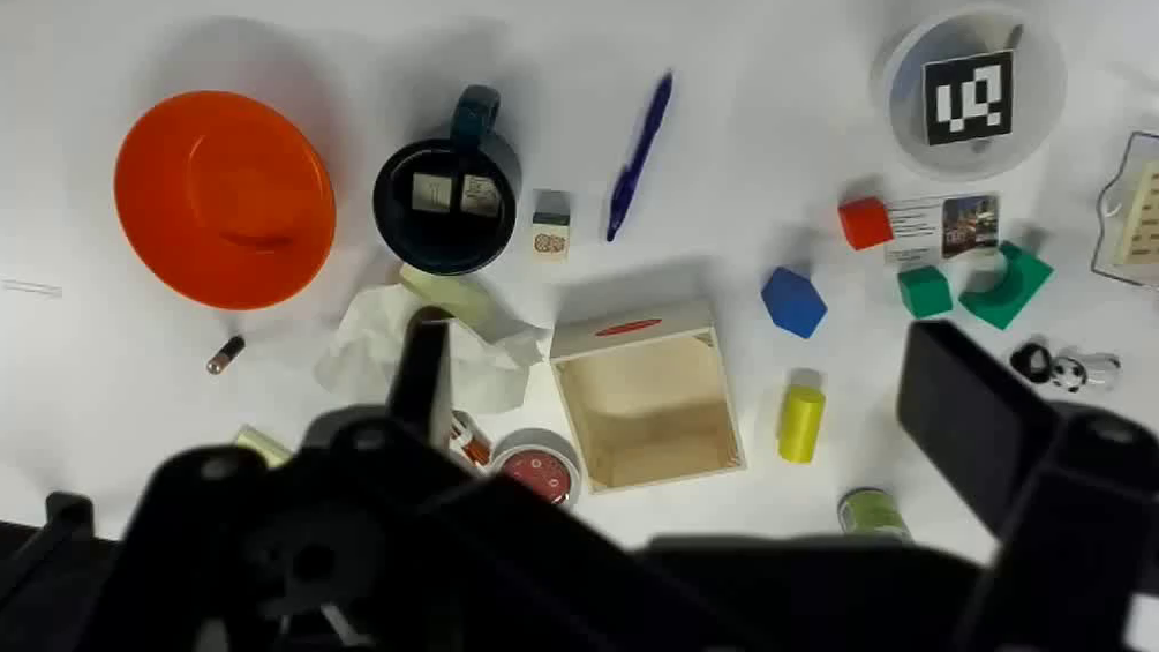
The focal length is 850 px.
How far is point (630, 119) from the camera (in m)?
0.66
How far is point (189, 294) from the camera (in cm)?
70.8
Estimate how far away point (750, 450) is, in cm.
75.4
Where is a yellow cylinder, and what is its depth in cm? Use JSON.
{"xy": [804, 405], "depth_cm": 70.5}
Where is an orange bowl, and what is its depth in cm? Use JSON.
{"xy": [224, 194], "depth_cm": 71.3}
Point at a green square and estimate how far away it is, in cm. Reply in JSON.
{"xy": [922, 284], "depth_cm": 65.6}
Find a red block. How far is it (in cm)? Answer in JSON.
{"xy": [865, 215], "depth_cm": 64.1}
